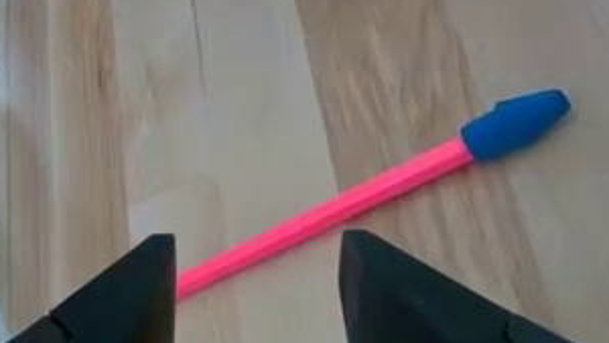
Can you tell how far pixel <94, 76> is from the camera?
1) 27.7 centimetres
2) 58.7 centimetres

1

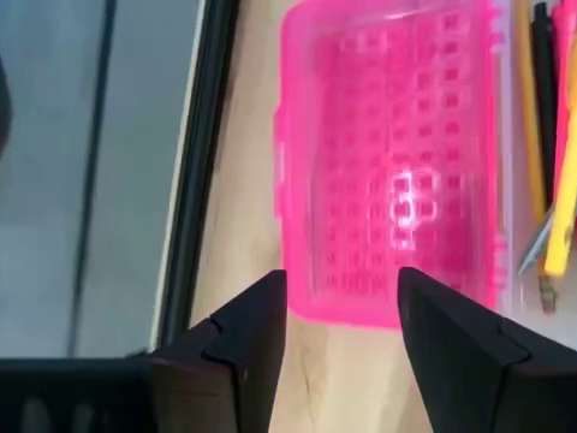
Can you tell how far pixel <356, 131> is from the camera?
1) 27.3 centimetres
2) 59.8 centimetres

1

